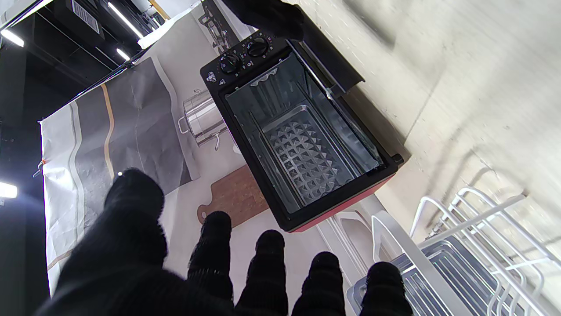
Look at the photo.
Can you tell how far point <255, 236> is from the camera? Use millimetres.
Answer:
About 639mm.
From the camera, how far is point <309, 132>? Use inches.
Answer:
About 21.3in.
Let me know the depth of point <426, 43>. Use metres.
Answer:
About 0.209m.
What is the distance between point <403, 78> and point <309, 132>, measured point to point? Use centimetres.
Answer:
About 28.5cm.
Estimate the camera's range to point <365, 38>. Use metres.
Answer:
About 0.295m.
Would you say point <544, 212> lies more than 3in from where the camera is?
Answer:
Yes.
